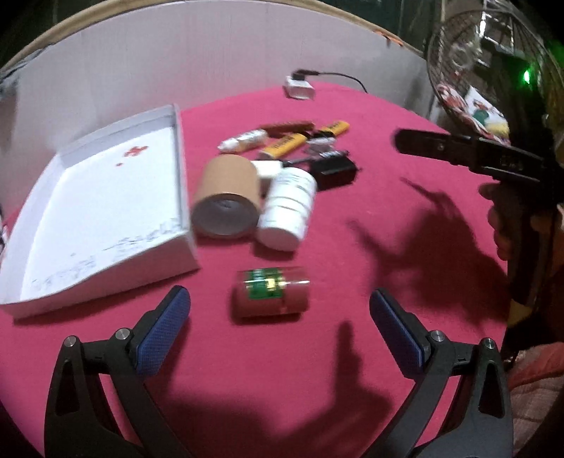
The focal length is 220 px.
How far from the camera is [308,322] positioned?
0.414 ft

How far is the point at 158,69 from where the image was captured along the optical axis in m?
0.27

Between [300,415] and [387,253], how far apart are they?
0.13 meters

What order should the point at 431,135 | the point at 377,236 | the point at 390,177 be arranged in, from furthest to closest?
1. the point at 390,177
2. the point at 377,236
3. the point at 431,135

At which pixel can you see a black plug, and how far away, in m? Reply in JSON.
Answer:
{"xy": [335, 171], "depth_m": 0.196}

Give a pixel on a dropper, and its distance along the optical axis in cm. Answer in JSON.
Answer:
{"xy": [243, 140], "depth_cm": 23.8}

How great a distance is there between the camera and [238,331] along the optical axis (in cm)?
12.1

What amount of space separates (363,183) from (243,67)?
38.9cm

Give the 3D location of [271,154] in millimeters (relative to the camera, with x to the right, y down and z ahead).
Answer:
(-8, -82, 224)

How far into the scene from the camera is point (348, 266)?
0.502 feet

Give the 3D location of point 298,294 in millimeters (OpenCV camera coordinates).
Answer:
(10, 34, 115)

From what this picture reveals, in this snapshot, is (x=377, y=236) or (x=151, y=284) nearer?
(x=151, y=284)

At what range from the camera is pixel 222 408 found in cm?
8.9

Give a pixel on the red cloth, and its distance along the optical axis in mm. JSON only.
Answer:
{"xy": [352, 246], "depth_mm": 165}

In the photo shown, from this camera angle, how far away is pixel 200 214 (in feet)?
0.48

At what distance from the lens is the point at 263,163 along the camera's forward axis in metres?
0.19

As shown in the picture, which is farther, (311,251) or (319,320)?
(311,251)

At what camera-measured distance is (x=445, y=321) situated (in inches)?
4.74

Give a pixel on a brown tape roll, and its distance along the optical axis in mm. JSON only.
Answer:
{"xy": [227, 197], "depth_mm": 133}

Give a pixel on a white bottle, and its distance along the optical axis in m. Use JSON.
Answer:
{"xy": [287, 208], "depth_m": 0.145}

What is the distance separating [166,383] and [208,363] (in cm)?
3.2

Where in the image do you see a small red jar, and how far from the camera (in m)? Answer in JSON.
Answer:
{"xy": [271, 296], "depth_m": 0.114}

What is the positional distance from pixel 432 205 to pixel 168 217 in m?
0.28
